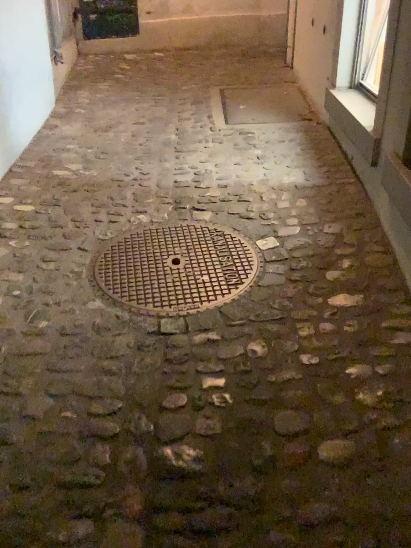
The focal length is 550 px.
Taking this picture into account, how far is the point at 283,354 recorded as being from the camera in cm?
177

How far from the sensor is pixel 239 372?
1.72 meters

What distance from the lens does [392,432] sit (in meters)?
1.48

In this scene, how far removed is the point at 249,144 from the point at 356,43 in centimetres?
84

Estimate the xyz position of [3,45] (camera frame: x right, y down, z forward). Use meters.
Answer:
(-1.08, -1.22, 2.92)

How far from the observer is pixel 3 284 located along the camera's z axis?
7.03ft

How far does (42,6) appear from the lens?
3689mm

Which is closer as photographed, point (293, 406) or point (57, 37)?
point (293, 406)

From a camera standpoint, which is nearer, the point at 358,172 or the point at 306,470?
the point at 306,470

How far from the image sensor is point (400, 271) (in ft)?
6.85

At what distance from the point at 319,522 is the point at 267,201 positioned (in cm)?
173

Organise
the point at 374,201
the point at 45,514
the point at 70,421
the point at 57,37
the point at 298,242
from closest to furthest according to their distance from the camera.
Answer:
the point at 45,514 → the point at 70,421 → the point at 298,242 → the point at 374,201 → the point at 57,37

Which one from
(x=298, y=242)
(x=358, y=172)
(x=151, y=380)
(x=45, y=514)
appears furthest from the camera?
(x=358, y=172)

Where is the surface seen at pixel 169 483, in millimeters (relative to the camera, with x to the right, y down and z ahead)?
(-91, 531, 1392)

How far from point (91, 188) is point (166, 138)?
2.74 ft

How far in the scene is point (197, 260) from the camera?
2.30 metres

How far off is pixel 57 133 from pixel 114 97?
930 millimetres

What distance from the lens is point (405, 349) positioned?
5.72 ft

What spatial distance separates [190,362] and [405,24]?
144 centimetres

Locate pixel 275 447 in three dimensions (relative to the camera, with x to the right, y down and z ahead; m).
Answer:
(0.19, 0.46, 1.46)

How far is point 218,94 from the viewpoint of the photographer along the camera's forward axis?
4342 mm

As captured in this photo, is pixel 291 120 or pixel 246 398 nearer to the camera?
pixel 246 398

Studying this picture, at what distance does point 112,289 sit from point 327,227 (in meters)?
1.00
